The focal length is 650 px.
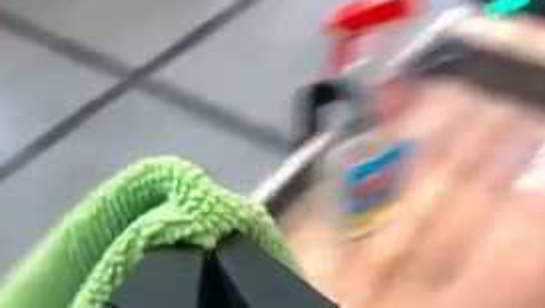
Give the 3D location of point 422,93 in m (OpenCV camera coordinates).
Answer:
(0.194, -0.082, 0.918)

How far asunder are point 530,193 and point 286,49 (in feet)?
6.379

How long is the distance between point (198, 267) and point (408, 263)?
25.26 inches

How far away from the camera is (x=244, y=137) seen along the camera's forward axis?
2.223 meters

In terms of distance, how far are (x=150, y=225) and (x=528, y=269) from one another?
2.180 ft

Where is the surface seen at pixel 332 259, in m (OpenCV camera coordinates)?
(0.059, 0.110, 0.705)

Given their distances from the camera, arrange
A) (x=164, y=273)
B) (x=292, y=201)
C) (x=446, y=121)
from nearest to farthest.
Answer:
(x=164, y=273) < (x=292, y=201) < (x=446, y=121)

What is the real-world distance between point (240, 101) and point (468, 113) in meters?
1.550

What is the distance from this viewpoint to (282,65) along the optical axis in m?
2.561

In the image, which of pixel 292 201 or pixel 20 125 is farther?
pixel 20 125

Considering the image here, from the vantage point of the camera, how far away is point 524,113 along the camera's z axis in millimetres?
878

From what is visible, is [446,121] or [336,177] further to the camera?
[446,121]

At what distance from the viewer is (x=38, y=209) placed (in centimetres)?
196.7

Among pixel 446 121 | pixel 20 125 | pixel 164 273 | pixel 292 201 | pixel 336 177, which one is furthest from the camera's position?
pixel 20 125

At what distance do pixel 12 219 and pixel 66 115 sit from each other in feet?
1.762

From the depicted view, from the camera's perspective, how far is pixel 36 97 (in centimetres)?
244.2

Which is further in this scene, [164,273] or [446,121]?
[446,121]

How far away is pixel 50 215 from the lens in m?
1.951

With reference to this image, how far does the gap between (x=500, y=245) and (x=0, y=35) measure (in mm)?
2668

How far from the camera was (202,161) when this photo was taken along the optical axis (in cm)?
213.0

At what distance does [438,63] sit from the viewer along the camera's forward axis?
3.085 feet

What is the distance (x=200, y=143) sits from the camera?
7.205 ft

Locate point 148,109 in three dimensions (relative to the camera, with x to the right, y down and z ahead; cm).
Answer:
(-46.2, -16.6, 235.8)
